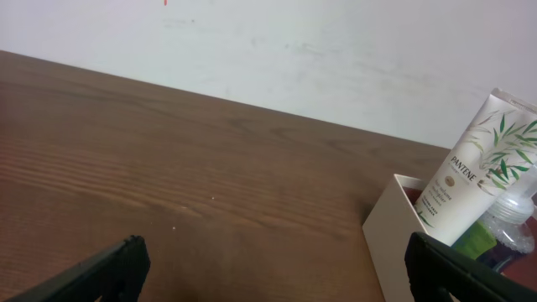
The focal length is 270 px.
Operator: Along the line the hand is pointing, how far ahead of the fingertips does the tube lie? Report lengths in inches. Digits only.
Robot: 5.1
Operator: remaining TCP advance to the bottle at <497, 242>? Report lengths in inches. Digits only.
Robot: 4.7
Operator: What is the lateral distance, with direction, from the gripper tips to the tube? Report lengths in inches. Digits only. Count right as positive.
Robot: 7.3
Operator: how much further does the gripper need to advance to be level with the green soap packet
Report lengths in inches. Digits only.
Robot: 5.1
